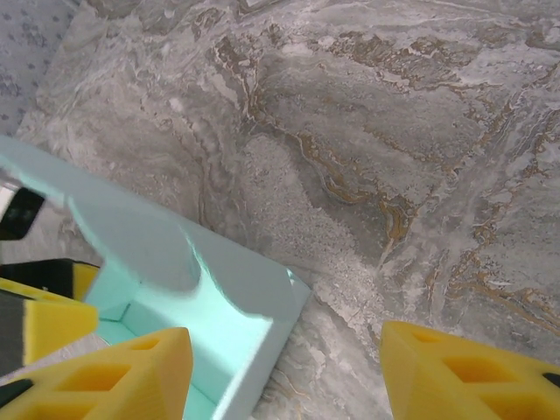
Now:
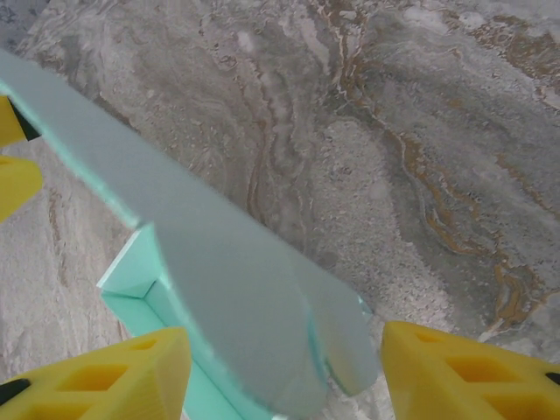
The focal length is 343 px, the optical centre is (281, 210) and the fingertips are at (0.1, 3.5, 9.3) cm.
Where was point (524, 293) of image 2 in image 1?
[402, 214]
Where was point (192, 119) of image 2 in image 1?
[147, 174]
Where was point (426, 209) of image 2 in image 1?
[325, 180]
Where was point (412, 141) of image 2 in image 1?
[305, 135]
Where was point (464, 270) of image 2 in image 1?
[360, 213]
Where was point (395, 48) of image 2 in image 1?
[280, 76]
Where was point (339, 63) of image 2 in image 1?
[244, 98]
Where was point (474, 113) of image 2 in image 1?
[342, 102]
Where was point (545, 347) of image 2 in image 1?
[424, 247]
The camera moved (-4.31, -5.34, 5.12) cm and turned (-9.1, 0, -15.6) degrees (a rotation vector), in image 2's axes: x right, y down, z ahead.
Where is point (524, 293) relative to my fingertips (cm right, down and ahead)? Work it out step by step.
In image 1: (402, 214)
Lens distortion: small
With the camera's turn undone = (402, 214) rotated by (9.1, 0, 15.6) degrees = (404, 193)
Parallax in x = 404 - 524 = -120 px
Pixels from centre = 404 - 281 = 123 px
Depth = (focal length * move right - pixels from centre * move ahead) / parallax = (343 * (-4.31) - 123 * 5.12) / (-120) = (-1478.33 - 629.76) / (-120) = -2108.09 / (-120) = 17.6 cm
Right of the camera: about 12.7 cm
Down from the camera: about 4.3 cm
From the fingertips = (right, down, depth) - fingertips = (12.7, 4.3, 17.6) - (0.1, 3.5, 9.3) = (12.6, 0.8, 8.3) cm
Between the fingers? no
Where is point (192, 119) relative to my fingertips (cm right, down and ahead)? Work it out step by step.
In image 1: (147, 174)
Lens distortion: small
With the camera's turn undone = (147, 174) rotated by (9.1, 0, 15.6) degrees = (165, 82)
Parallax in y = 82 - 119 = -37 px
Pixels from centre = 82 - 210 = -128 px
Depth = (focal length * move down - pixels from centre * move ahead) / parallax = (343 * (-5.34) - (-128) * 5.12) / (-37) = (-1831.62 - (-655.36)) / (-37) = -1176.26 / (-37) = 31.8 cm
Right of the camera = (x - centre x) * depth / focal length = (192 - 281) * 31.8 / 343 = -8.3 cm
Down from the camera = (y - centre y) * depth / focal length = (119 - 210) * 31.8 / 343 = -8.4 cm
From the fingertips = (right, down, depth) - fingertips = (-8.3, -8.4, 31.8) - (0.1, 3.5, 9.3) = (-8.4, -11.9, 22.5) cm
Between the fingers? no
